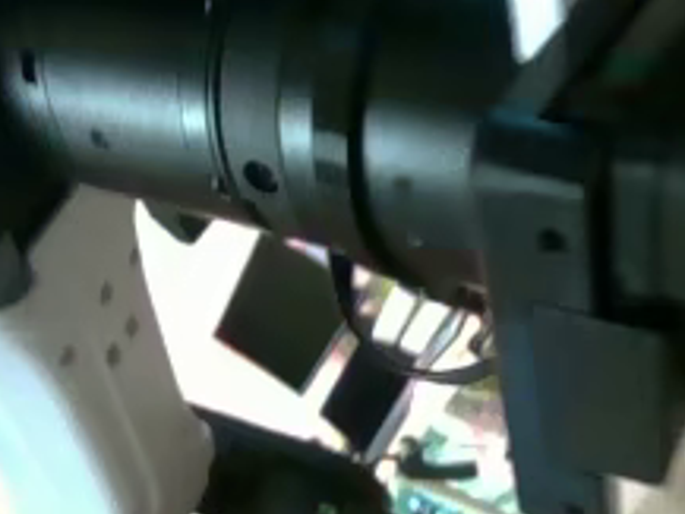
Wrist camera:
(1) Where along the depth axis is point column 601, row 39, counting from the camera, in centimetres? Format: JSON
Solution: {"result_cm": 10.7}
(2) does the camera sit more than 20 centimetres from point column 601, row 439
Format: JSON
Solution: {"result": false}
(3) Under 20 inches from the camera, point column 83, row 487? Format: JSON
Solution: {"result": true}
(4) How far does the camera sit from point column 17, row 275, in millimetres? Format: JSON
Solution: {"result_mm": 236}
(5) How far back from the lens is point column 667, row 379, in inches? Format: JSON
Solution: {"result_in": 4.5}
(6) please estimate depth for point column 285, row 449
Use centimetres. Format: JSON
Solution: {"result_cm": 40.7}
